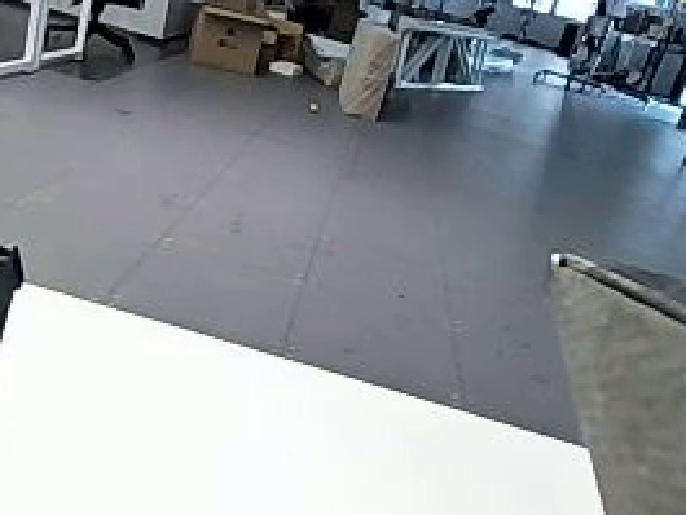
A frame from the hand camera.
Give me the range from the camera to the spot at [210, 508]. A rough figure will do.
Roughly 14 inches from the viewpoint.
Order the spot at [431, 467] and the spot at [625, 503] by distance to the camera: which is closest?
The spot at [625, 503] is closer.
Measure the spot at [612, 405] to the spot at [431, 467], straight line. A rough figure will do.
15 inches
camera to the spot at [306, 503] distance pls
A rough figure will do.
Roughly 15 inches.
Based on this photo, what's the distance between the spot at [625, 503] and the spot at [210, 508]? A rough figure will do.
It comes to 12 inches.
